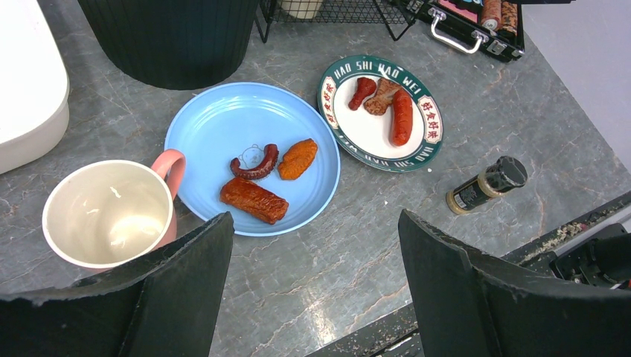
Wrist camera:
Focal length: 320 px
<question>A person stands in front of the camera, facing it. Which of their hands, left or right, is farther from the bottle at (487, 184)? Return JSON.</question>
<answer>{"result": "right"}</answer>
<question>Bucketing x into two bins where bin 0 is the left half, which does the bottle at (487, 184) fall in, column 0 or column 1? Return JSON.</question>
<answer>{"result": "column 1"}</answer>
